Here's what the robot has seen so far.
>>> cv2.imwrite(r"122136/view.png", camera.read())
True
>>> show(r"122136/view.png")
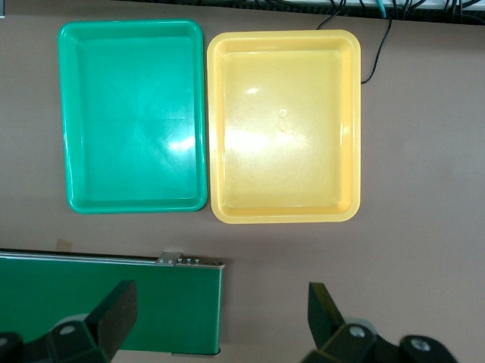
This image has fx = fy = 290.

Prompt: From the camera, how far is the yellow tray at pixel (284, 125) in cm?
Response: 53.7

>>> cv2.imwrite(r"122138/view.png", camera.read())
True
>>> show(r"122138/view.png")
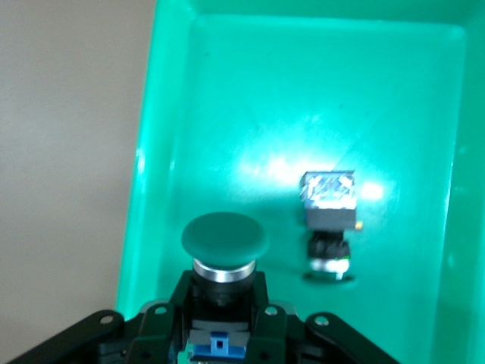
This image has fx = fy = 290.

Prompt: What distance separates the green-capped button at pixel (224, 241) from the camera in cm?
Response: 13.4

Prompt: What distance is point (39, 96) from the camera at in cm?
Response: 26.1

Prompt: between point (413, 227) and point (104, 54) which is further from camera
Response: point (104, 54)

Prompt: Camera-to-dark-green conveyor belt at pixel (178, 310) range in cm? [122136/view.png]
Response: 49.0

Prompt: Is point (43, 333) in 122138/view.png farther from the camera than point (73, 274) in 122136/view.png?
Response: nope

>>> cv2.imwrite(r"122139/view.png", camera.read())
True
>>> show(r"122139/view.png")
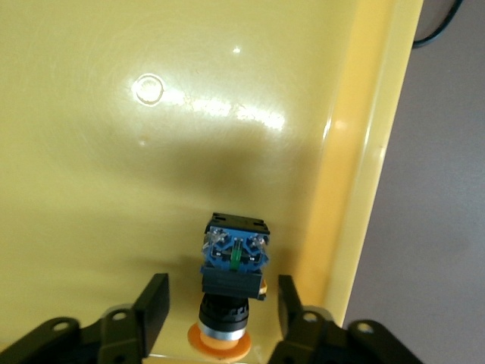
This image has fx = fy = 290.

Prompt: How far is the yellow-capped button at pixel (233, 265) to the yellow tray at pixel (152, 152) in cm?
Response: 8.1

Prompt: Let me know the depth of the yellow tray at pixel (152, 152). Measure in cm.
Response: 17.3

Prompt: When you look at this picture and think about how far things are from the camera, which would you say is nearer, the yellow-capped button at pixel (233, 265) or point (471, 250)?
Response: yellow-capped button at pixel (233, 265)

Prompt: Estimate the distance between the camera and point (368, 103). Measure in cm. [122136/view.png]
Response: 53.7

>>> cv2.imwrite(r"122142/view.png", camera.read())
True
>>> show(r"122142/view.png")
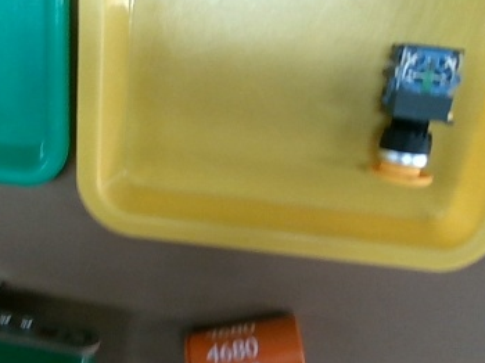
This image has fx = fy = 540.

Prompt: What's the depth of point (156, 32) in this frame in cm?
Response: 32.7

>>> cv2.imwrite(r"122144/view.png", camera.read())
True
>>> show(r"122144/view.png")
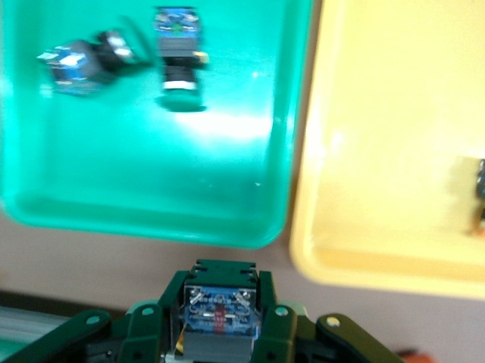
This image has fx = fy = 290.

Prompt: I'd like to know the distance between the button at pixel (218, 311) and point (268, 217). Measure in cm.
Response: 14.2

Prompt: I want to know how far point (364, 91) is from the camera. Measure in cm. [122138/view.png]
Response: 22.3

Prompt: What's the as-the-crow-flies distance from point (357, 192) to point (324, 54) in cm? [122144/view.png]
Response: 13.0

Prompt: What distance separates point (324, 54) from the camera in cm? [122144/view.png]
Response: 24.1

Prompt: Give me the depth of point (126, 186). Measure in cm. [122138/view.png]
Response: 24.6

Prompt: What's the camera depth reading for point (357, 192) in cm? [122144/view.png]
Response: 28.1

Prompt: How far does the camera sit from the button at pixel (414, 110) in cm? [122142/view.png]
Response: 31.5

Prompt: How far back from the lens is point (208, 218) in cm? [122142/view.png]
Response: 34.2

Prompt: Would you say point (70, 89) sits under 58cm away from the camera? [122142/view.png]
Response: yep

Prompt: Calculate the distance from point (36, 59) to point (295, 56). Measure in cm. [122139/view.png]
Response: 14.4

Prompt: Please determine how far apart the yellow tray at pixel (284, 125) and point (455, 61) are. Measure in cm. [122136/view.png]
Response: 33.5

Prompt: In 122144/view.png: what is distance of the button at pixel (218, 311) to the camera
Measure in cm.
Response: 13.3

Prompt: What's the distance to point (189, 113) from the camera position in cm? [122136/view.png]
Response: 53.7

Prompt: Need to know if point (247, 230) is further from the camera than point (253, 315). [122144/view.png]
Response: yep

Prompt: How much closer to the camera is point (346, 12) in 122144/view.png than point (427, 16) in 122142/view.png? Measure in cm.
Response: 6.8

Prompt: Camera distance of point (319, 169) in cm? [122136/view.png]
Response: 54.2

